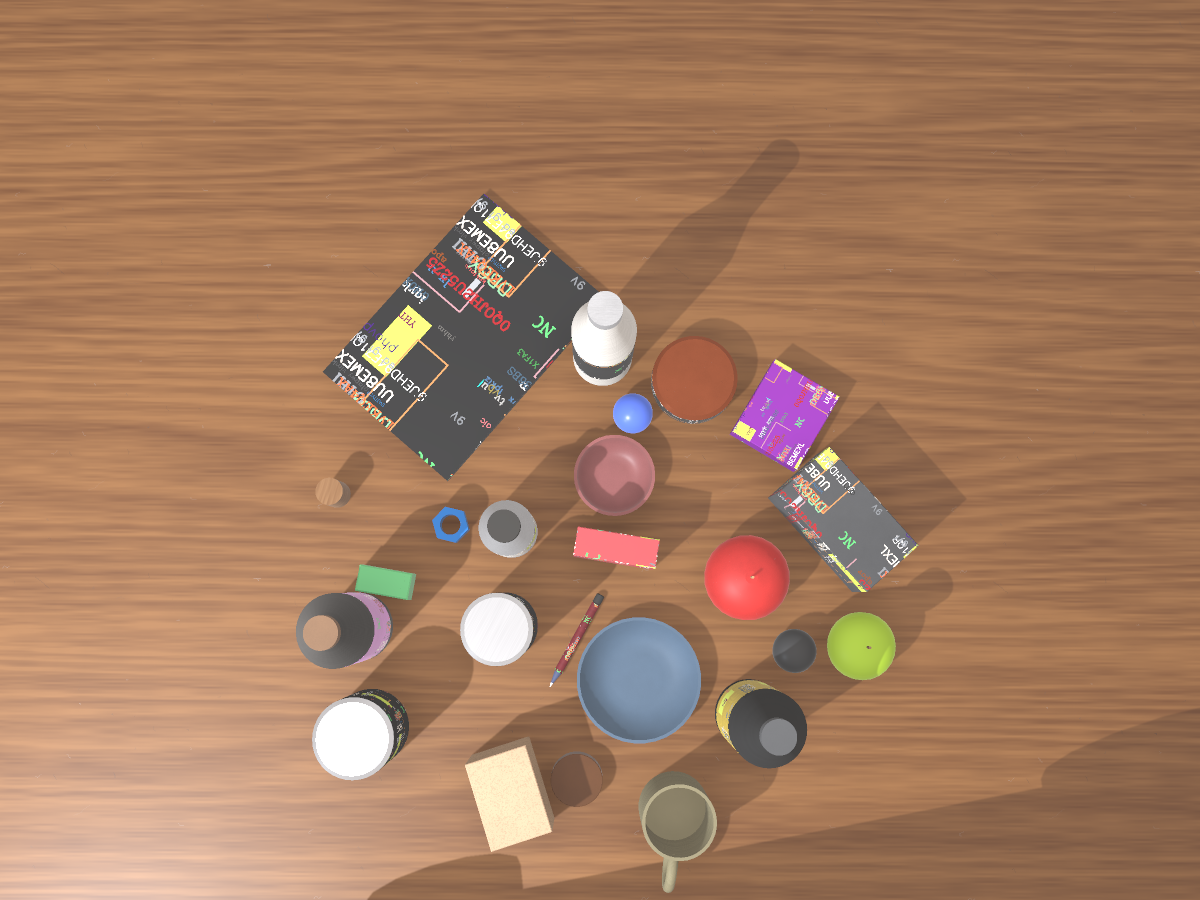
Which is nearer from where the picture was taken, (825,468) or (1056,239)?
(825,468)

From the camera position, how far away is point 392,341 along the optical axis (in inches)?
52.08

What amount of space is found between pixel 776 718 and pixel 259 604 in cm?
53.4

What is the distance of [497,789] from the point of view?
121.3 centimetres

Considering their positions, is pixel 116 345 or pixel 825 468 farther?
pixel 116 345

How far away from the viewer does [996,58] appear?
1369mm

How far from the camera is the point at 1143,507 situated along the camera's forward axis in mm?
1321

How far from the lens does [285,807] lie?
1283 mm

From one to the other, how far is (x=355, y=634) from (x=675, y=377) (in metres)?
0.400

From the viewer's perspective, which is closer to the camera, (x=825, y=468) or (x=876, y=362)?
(x=825, y=468)

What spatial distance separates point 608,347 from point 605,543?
192 millimetres

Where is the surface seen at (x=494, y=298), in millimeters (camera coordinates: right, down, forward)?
(-107, -154, 1328)

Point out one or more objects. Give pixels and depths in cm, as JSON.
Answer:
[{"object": "can", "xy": [360, 734], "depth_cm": 118.3}]

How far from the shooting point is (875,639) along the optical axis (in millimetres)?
1246

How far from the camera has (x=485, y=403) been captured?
1.317 meters

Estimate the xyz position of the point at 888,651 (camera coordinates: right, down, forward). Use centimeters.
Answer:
(27.6, 19.3, 125.0)

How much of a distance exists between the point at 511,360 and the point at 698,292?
0.669ft

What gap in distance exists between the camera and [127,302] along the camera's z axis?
1335mm
